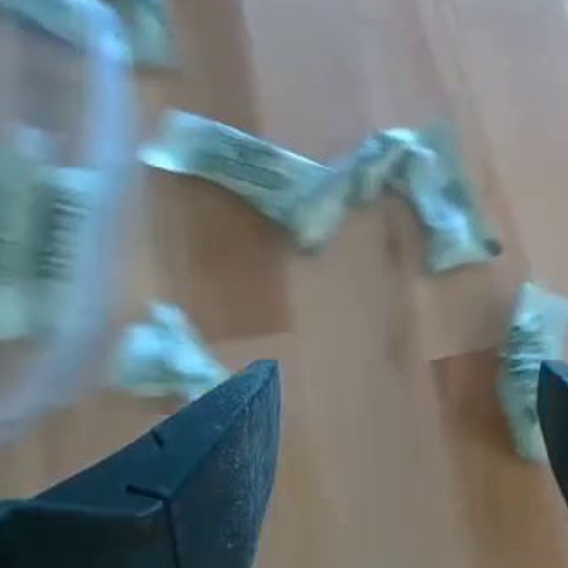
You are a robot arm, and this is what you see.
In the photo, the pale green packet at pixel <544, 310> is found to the right of the gripper.
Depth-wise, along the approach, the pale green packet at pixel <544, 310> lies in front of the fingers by 9.0 cm.
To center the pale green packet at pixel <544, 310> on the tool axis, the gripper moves 5.6 cm to the right and 2.3 cm down.
